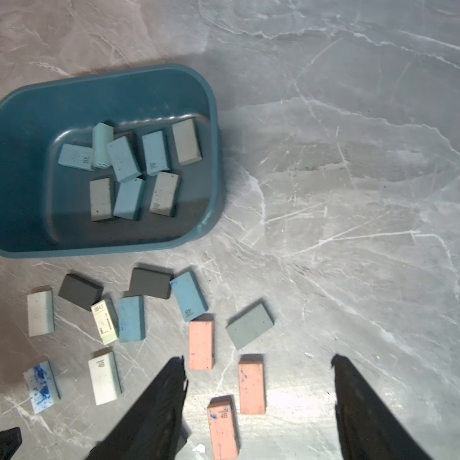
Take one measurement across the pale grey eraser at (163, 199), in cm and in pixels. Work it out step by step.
True size ~ 4.4 cm
Opposite edges: (160, 214), (169, 173)
Apparent size = sqrt((169 - 160)**2 + (214 - 173)**2) = 42 px
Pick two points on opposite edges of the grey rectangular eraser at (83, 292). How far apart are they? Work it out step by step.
True size ~ 4.8 cm
Opposite edges: (62, 282), (98, 300)
Apparent size = sqrt((98 - 62)**2 + (300 - 282)**2) = 40 px
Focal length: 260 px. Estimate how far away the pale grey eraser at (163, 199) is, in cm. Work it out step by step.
Depth = focal length * true size / apparent size = 260 * 4.4 / 42 = 27.2 cm
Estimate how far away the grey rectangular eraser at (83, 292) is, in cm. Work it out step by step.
Depth = focal length * true size / apparent size = 260 * 4.8 / 40 = 31.2 cm
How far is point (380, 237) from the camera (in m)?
0.265
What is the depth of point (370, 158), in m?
0.276
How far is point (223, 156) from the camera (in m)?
0.297
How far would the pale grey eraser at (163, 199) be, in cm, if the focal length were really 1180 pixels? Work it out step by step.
Depth = focal length * true size / apparent size = 1180 * 4.4 / 42 = 123.6 cm
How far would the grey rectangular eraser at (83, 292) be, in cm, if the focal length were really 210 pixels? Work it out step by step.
Depth = focal length * true size / apparent size = 210 * 4.8 / 40 = 25.2 cm
